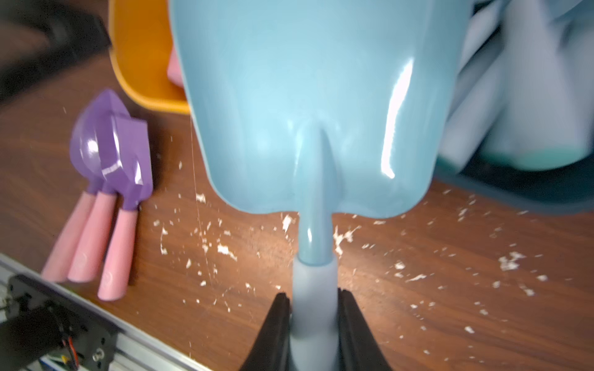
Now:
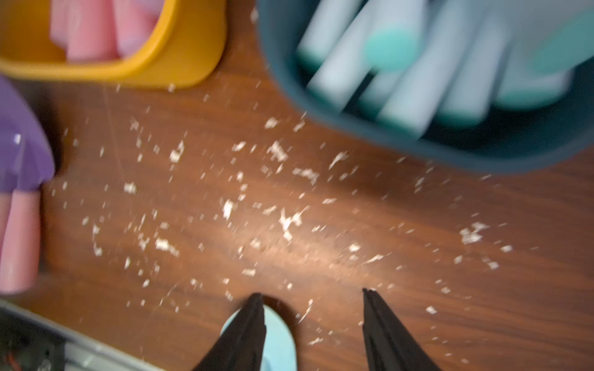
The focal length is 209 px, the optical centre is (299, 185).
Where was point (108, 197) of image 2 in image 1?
[179, 204]
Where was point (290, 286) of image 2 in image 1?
hidden
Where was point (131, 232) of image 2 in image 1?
[196, 235]
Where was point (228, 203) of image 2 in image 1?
[288, 217]
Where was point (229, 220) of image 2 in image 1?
[286, 233]
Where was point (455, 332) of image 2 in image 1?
[493, 353]
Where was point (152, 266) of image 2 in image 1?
[211, 268]
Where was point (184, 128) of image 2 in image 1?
hidden
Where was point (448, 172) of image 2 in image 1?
[488, 206]
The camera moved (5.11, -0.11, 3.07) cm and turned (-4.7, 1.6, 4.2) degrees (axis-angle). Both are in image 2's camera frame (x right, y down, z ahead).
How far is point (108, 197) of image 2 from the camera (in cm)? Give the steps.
Match in image 1: (179, 204)
Lens distortion: small
Corrected for the turn = (179, 204) rotated by (4.7, -1.6, -4.2) degrees = (173, 196)
Parallax in x = 173 - 108 = 65 px
Pixels from centre = 173 - 299 = -126 px
Depth = (focal length * move right - pixels from centre * move ahead) / parallax = (209 * 5.11 - (-126) * 3.07) / 65 = (1067.99 - (-386.82)) / 65 = 1454.81 / 65 = 22.4 cm
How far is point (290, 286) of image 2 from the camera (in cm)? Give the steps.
Match in image 1: hidden, so can't triangulate
Depth by eye: about 19.8 cm
